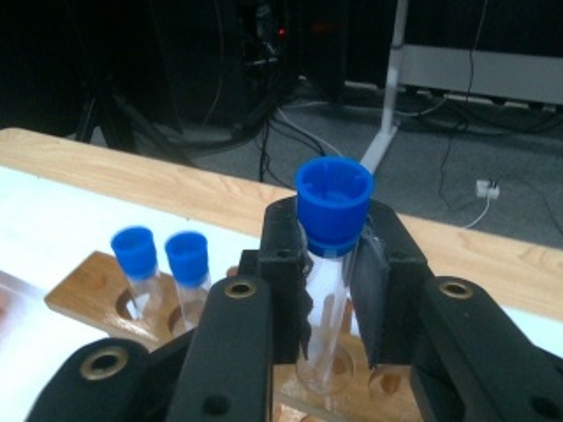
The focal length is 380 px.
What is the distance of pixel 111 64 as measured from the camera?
4.689ft

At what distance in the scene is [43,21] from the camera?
1.272 m

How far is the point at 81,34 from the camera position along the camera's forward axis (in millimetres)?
1292

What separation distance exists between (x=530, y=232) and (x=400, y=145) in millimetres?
615

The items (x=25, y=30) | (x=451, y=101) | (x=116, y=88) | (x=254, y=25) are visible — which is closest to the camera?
(x=25, y=30)

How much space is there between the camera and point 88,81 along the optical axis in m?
1.406

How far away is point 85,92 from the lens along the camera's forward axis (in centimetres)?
145.3

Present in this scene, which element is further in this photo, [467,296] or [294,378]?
[294,378]

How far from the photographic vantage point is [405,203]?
1.321 m

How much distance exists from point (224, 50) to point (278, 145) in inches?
17.79

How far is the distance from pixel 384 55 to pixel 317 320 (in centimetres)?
204.8

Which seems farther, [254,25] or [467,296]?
[254,25]

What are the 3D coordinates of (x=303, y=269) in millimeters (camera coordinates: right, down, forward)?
(5, 12, 79)

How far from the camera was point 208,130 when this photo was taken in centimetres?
166.8

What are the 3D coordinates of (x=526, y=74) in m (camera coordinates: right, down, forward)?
(0.859, -0.477, 1.312)

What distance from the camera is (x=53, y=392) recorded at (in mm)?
50

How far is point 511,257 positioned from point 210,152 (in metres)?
1.441

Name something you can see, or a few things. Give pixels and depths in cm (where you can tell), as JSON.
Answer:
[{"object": "wooden rack", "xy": [90, 285], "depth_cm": 18.8}, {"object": "clear test tube", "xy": [326, 324]}]
